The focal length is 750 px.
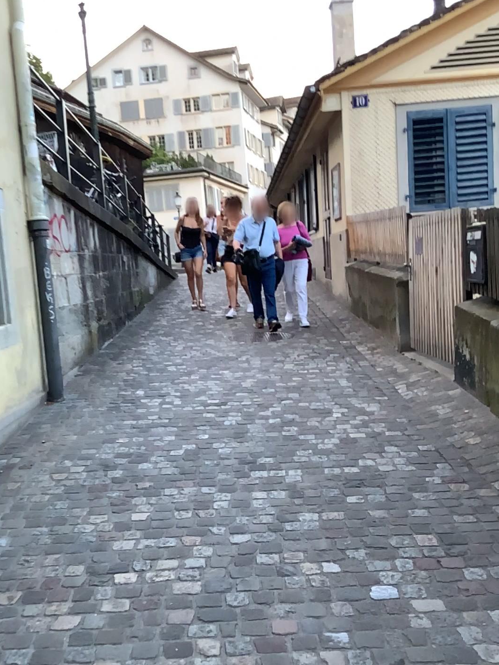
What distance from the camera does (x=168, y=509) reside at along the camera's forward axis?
3.47 metres

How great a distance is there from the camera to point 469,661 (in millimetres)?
2213

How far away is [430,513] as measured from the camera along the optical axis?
10.9ft

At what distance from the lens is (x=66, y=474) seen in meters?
4.00

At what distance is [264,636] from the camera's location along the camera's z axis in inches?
93.2

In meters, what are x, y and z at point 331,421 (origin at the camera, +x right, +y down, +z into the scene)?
(0.53, 0.58, 4.87)

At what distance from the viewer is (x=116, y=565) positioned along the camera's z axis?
2901 mm

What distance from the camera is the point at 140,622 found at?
248 cm

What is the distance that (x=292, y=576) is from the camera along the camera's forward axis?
9.12ft

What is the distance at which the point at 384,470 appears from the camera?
3.92 m

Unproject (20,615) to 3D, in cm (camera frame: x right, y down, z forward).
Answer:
(-79, 98, 255)

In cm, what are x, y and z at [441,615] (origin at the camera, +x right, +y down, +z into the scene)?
(64, 94, 247)
